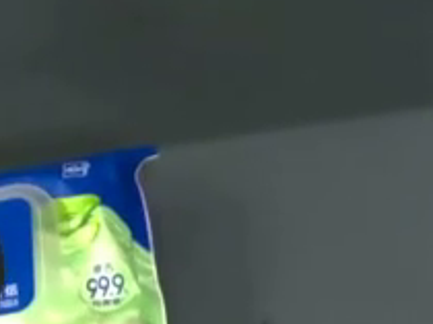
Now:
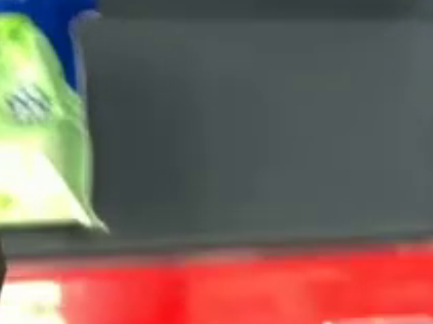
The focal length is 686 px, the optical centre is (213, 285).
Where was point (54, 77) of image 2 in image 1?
[124, 246]
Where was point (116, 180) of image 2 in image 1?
[190, 323]
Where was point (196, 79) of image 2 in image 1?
[258, 201]
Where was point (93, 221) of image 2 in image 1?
out of view
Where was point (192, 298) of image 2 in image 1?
out of view
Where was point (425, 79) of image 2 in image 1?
out of view
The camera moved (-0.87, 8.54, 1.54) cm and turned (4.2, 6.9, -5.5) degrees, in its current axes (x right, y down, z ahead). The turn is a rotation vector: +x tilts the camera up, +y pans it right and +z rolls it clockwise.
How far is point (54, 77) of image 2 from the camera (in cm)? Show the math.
Same point in image 1: (124, 246)
Lens distortion: small
Corrected for the turn = (124, 246) rotated by (-4.2, -6.9, 5.5) degrees = (40, 283)
Disparity in y = 283 - 77 = 206 px
Pixels from centre = 283 - 285 = -2 px
Depth = (focal length * move down - pixels from centre * move ahead) / disparity = (686 * 8.54 - (-2) * 1.54) / 206 = (5858.44 - (-3.08)) / 206 = 5861.52 / 206 = 28.5 cm
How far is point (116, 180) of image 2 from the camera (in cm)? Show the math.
Same point in image 1: (190, 323)
Lens distortion: small
Corrected for the turn = (190, 323) rotated by (-4.2, -6.9, 5.5) degrees = (100, 368)
Disparity in y = 368 - 180 = 188 px
Pixels from centre = 368 - 285 = 83 px
Depth = (focal length * move down - pixels from centre * move ahead) / disparity = (686 * 8.54 - 83 * 1.54) / 188 = (5858.44 - 127.82) / 188 = 5730.62 / 188 = 30.5 cm
